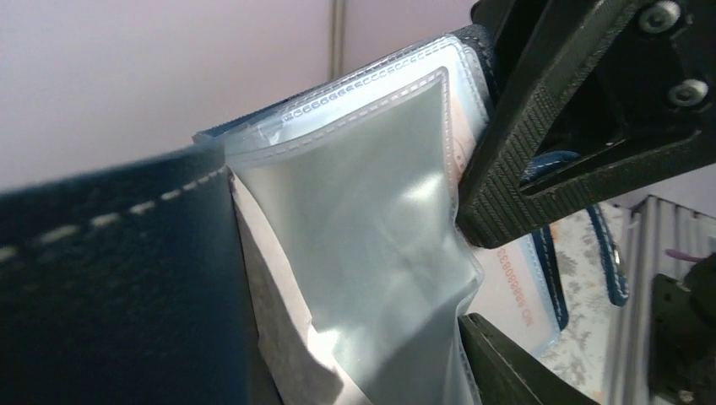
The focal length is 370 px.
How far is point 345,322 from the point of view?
0.08 meters

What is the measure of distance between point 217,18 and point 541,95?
0.63 m

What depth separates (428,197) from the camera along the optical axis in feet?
0.28

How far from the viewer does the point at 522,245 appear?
10.1 cm

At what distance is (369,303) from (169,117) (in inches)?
24.35

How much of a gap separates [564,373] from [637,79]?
45.5cm

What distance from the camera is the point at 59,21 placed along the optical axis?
0.41 metres

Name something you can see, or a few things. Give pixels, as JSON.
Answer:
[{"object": "clear sleeve", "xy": [372, 237]}]

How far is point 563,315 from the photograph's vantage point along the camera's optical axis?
0.366 feet

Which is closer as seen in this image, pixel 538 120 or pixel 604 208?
pixel 538 120

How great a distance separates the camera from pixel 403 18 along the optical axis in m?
0.76

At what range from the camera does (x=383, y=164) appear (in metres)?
0.08

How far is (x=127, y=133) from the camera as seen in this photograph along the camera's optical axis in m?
0.54

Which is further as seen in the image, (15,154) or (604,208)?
(604,208)

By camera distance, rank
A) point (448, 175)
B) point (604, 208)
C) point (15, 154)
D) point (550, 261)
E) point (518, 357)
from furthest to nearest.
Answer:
point (604, 208) > point (15, 154) > point (550, 261) > point (448, 175) > point (518, 357)

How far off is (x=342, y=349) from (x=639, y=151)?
3.58 inches

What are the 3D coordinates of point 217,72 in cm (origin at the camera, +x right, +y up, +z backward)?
(-24.7, 22.4, -63.2)

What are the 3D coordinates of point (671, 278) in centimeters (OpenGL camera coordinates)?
(46.8, -11.5, -54.1)
